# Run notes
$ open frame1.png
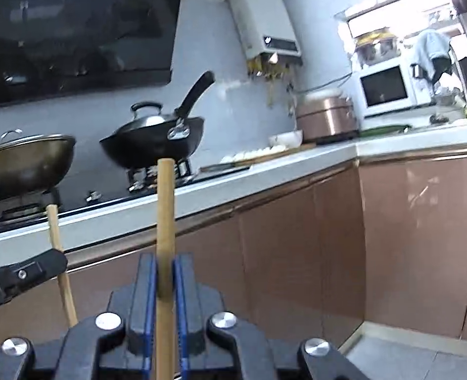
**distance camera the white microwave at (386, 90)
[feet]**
4.4 feet

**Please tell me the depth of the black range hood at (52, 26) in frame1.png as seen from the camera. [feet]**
2.3 feet

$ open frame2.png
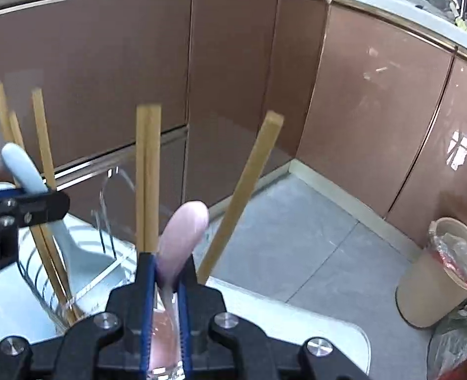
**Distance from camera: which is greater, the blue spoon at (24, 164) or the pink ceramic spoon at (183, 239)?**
The blue spoon

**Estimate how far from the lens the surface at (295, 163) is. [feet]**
4.2 feet

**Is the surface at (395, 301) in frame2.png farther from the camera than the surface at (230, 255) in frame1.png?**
Yes

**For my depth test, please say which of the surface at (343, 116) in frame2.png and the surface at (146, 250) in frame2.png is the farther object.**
The surface at (343, 116) in frame2.png

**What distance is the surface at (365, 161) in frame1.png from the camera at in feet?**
3.3 feet

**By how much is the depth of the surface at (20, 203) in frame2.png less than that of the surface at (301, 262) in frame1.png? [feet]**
2.3 feet

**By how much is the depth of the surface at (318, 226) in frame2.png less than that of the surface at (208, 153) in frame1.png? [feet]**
0.7 feet

